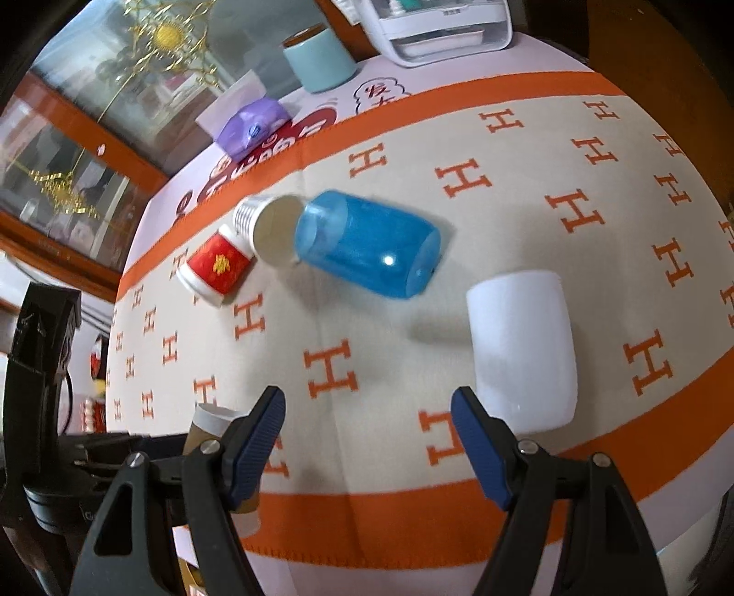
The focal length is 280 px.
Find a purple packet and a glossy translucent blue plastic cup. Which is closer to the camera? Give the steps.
Purple packet: pixel (256, 121), depth ~ 36.8 cm
Glossy translucent blue plastic cup: pixel (383, 249), depth ~ 18.5 cm
Depths: 18.5 < 36.8
Closer to the camera: glossy translucent blue plastic cup
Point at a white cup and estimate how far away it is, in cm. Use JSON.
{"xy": [518, 313], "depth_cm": 13.8}
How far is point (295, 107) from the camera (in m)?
0.419
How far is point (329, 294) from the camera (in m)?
0.252
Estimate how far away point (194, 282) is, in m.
0.251
